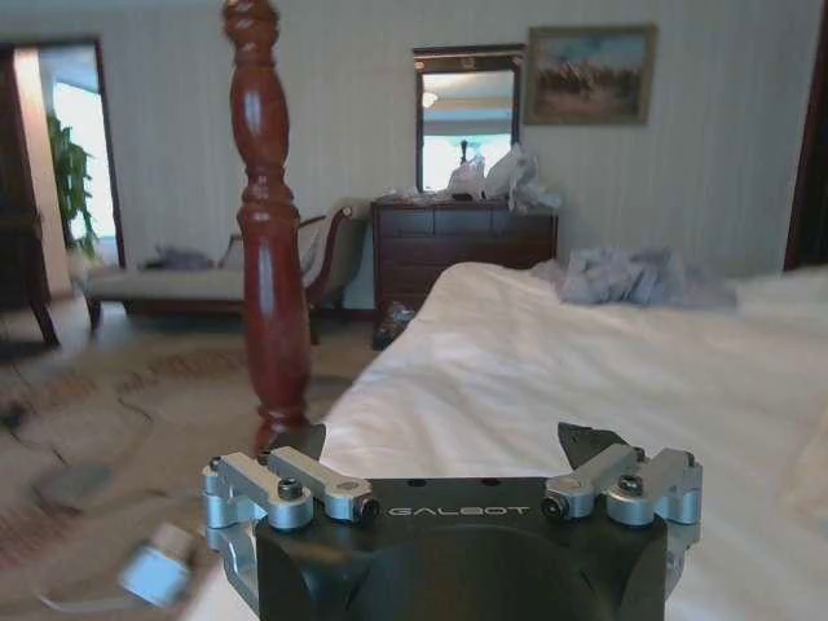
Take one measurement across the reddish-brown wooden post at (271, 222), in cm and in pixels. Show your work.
Real size ~ 8.2 cm
Endpoints: (239, 225), (298, 221)
Size in pixels = sqrt((298 - 239)**2 + (225 - 221)**2) = 59 px
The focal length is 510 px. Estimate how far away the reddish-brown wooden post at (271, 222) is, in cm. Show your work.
Depth = focal length * real size / size in pixels = 510 * 8.2 / 59 = 70.9 cm
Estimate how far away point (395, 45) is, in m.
3.433
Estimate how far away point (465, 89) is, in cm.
339.1
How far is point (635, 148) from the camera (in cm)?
336.9
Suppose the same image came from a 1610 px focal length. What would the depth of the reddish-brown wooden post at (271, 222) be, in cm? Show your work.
Depth = focal length * real size / size in pixels = 1610 * 8.2 / 59 = 223.8 cm
